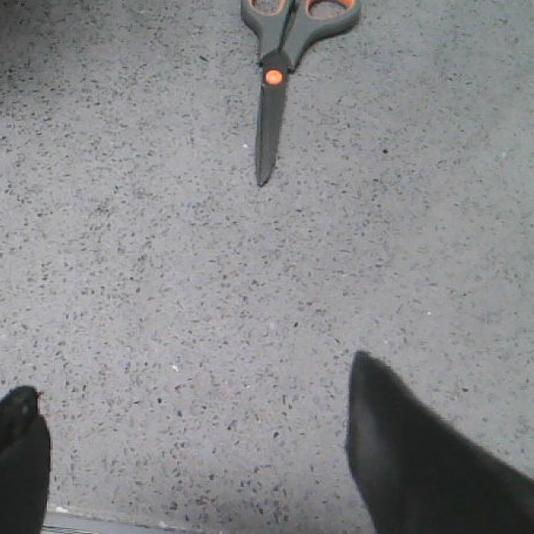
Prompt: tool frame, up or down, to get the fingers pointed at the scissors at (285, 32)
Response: You'd move up.

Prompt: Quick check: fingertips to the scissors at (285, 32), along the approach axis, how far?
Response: The scissors at (285, 32): 0.311 m.

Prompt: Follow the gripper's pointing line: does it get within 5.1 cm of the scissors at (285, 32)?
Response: No.

